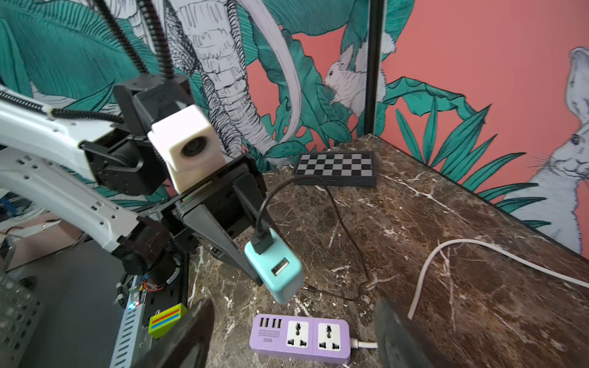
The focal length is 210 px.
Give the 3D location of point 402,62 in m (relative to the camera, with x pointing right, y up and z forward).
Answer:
(0.330, 0.353, 0.614)

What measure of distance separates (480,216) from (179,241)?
593 mm

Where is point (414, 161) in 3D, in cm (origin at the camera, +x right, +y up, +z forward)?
(38.1, 8.1, 63.8)

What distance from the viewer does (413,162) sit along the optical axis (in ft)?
2.085

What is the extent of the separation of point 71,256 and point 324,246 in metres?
0.709

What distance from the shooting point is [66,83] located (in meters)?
0.486

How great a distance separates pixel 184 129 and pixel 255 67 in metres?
0.563

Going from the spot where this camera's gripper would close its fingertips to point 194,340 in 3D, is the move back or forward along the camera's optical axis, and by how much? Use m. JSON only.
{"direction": "back", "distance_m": 0.019}

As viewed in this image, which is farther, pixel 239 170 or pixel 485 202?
pixel 485 202

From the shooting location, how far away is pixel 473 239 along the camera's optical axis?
16.78 inches

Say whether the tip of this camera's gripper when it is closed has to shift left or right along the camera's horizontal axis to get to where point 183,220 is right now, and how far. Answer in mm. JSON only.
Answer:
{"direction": "left", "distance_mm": 87}

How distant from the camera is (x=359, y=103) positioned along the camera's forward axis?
2.563ft

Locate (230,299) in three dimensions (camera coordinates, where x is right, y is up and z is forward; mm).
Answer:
(-124, -209, 418)

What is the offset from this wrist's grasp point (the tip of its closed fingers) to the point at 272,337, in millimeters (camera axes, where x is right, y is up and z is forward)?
(-32, -171, 235)

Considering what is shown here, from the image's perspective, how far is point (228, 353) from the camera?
0.351 metres

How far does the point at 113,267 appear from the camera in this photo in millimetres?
527

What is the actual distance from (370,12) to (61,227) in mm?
1077

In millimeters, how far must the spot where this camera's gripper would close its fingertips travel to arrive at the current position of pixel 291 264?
32

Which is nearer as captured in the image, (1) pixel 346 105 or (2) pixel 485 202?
(2) pixel 485 202

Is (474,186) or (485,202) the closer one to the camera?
(485,202)

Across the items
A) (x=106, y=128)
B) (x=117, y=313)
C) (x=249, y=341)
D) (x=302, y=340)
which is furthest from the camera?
(x=117, y=313)

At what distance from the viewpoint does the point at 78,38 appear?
45.5 cm

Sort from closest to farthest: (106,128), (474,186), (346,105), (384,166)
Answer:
(106,128) < (474,186) < (384,166) < (346,105)

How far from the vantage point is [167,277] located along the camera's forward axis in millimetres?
448

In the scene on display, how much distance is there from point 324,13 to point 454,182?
57.7 cm

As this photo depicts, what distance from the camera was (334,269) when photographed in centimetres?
42.8

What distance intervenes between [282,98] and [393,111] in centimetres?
37.9
